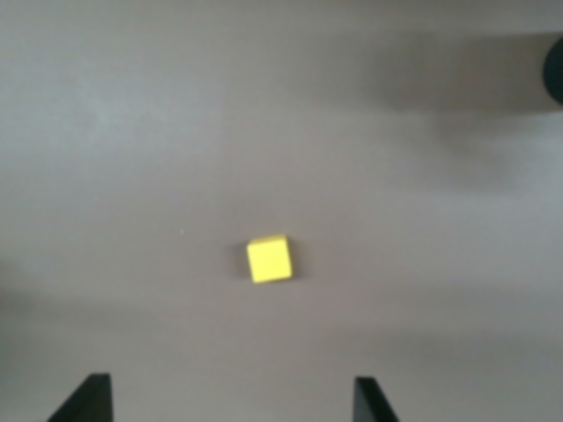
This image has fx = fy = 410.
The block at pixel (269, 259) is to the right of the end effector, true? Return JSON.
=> {"value": true}
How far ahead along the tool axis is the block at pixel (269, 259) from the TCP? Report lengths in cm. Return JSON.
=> {"value_cm": 36.2}
